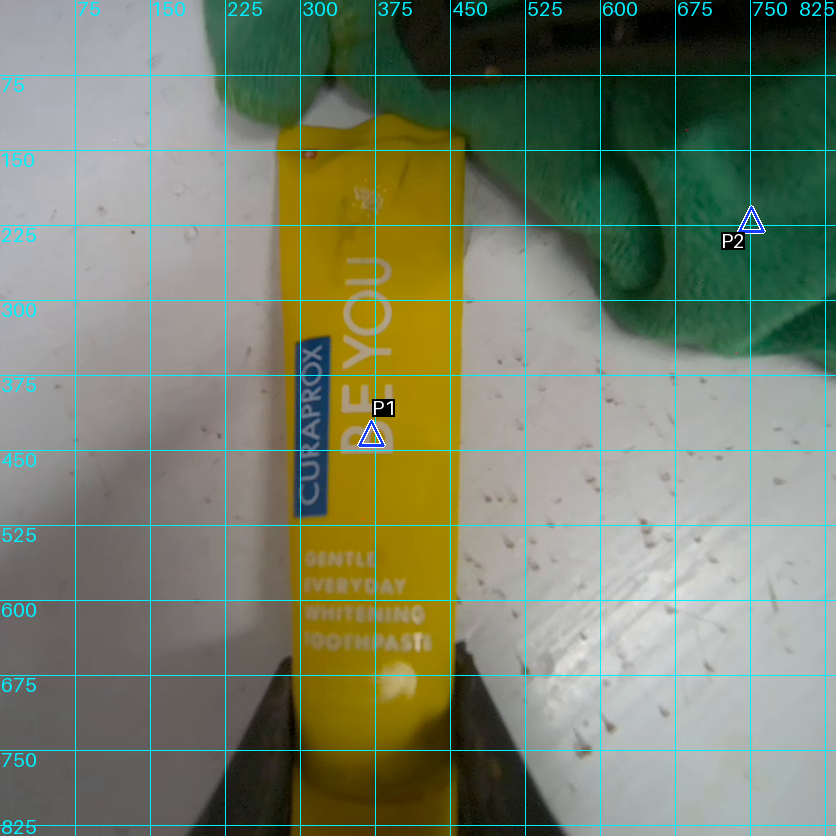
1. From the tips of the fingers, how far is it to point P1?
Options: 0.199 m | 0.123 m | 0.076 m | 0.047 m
0.047 m
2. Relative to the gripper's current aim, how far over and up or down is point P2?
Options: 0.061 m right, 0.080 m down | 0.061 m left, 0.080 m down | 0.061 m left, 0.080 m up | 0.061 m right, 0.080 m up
0.061 m right, 0.080 m up
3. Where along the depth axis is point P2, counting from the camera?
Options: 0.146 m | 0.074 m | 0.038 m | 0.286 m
0.074 m
